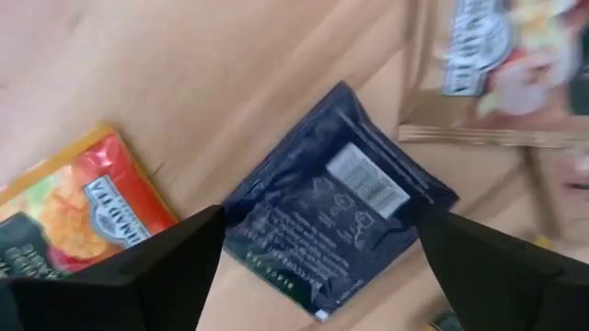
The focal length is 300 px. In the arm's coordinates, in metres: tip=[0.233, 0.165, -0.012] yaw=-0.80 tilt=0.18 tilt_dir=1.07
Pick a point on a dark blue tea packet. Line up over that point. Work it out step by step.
Dark blue tea packet: pixel (322, 206)
Going straight down, the gripper lands at: (324, 220)
Gap right in the image ~ -0.001 m
Gap up in the image ~ 0.006 m
Image right, in the arm's axes = (cos(yaw), sin(yaw)) = (cos(-0.80), sin(-0.80)) = (0.697, -0.717)
Image up, in the arm's axes = (-sin(yaw), cos(yaw)) = (0.717, 0.697)
Move = gap right * image right + gap up * image up = -0.001 * (0.697, -0.717) + 0.006 * (0.717, 0.697) = (0.004, 0.005) m
Goal = tip + move = (0.233, 0.165) + (0.004, 0.005) = (0.237, 0.170) m
Length of the move = sqrt(0.004**2 + 0.005**2) = 0.006 m
Already lined up (within 0.02 m)? 0.006 < 0.02, so yes
